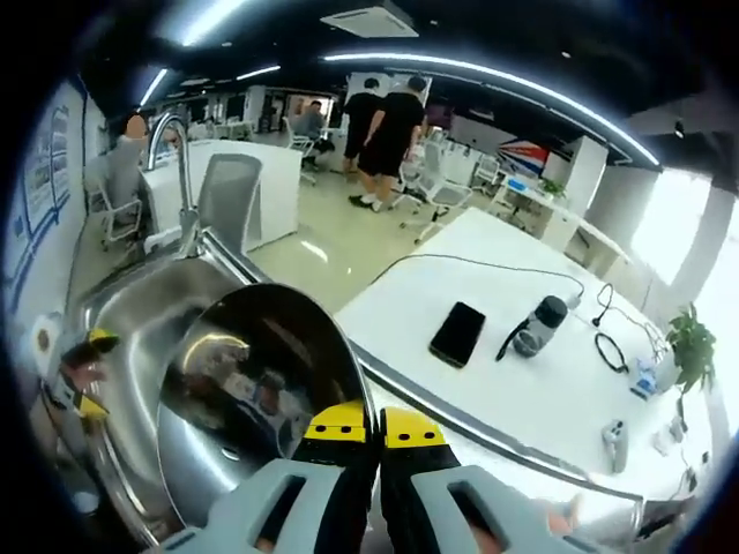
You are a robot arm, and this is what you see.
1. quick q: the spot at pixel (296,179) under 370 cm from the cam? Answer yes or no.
yes
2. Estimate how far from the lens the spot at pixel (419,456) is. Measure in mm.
64 mm
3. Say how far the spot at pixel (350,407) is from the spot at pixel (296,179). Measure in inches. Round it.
79 in
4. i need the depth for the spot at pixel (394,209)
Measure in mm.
2968 mm
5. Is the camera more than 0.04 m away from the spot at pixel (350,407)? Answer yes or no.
yes
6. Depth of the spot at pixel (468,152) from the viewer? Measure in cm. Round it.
417 cm
